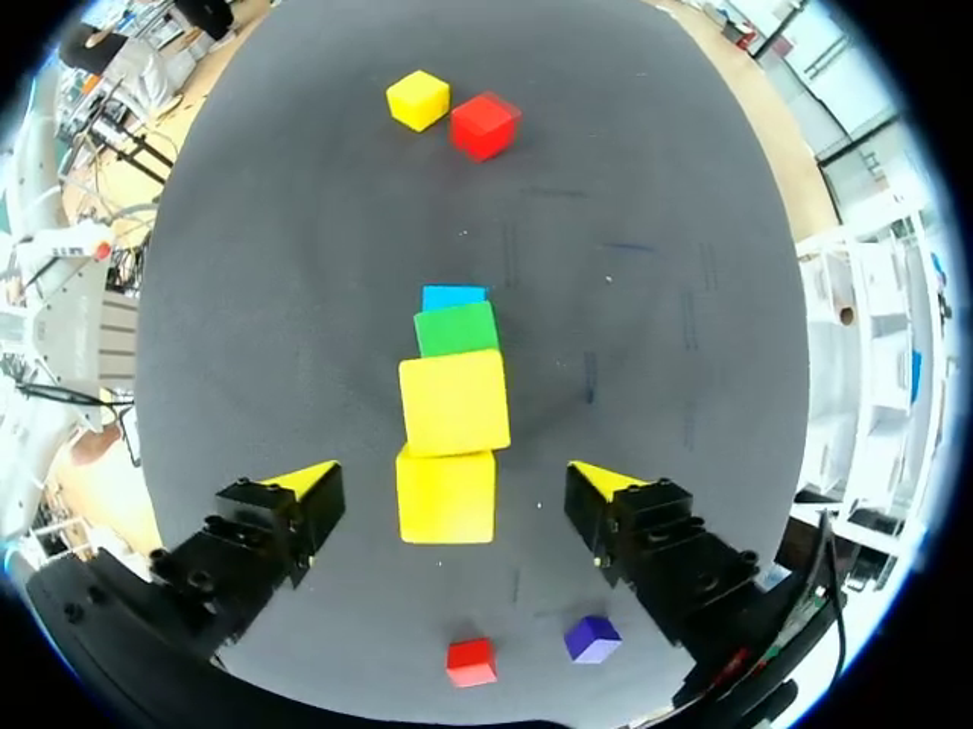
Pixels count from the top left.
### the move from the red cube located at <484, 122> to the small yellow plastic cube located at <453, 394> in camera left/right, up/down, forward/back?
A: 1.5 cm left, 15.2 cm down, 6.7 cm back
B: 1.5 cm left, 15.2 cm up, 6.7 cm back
A: 1.5 cm left, 15.2 cm down, 6.7 cm back

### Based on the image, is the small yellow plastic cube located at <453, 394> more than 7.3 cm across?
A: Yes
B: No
B: No

